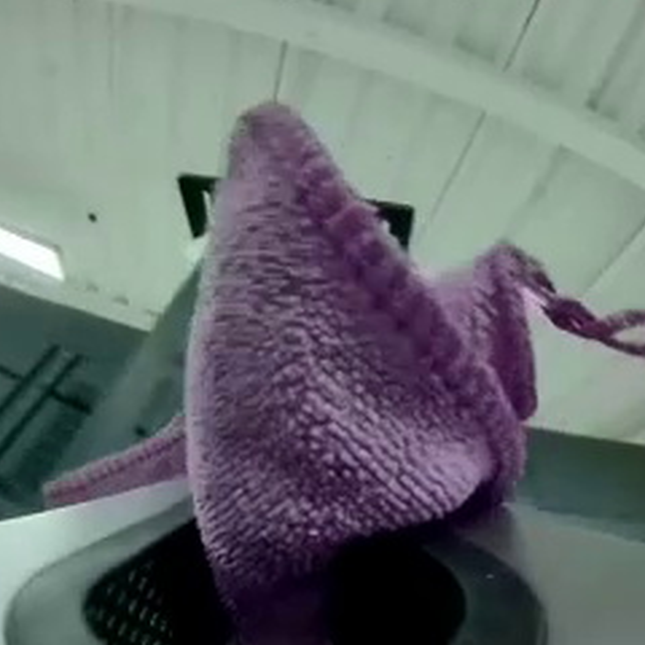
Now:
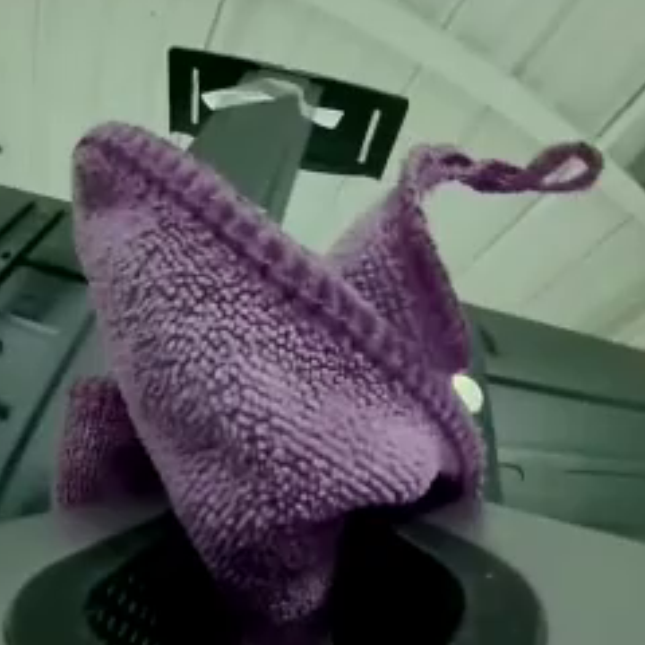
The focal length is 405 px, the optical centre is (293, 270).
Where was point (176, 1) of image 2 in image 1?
[237, 77]
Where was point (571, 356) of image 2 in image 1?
[605, 487]
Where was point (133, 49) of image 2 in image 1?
[203, 124]
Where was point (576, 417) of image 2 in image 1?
hidden
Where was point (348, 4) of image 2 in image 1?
[399, 59]
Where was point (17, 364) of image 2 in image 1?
out of view
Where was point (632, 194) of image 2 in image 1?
out of view
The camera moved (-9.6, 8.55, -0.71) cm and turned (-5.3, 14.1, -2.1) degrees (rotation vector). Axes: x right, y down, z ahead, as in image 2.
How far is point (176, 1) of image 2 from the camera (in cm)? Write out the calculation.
Match in image 1: (237, 77)
Lens distortion: too large to triangulate
Depth ~ 126.7 cm
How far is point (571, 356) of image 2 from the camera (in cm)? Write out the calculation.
Match in image 1: (605, 487)
Lens distortion: too large to triangulate
Depth ~ 37.2 cm
